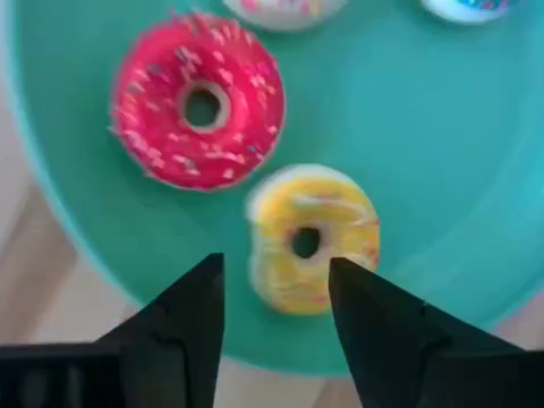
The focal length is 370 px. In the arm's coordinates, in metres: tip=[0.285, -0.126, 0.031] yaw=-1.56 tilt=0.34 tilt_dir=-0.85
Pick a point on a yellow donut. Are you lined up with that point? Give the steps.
Yellow donut: at (273, 227)
Spot straight below the gripper: (266, 257)
Gap right in the image ≈ 0.002 m
Gap up in the image ≈ 0.011 m
Image right, in the arm's axes = (cos(yaw), sin(yaw)) = (cos(-1.56), sin(-1.56)) = (0.011, -1.000)
Image up, in the arm's axes = (-sin(yaw), cos(yaw)) = (1.000, 0.011)
Move = gap right × image right + gap up × image up = 0.002 × (0.011, -1.000) + 0.011 × (1.000, 0.011) = (0.011, -0.002) m
Goal = tip + move = (0.285, -0.126) + (0.011, -0.002) = (0.296, -0.128) m
Distance to move = √(0.011² + (-0.002)²) = 0.011 m
Lined up (within 0.02 m)? 0.011 < 0.02, so yes
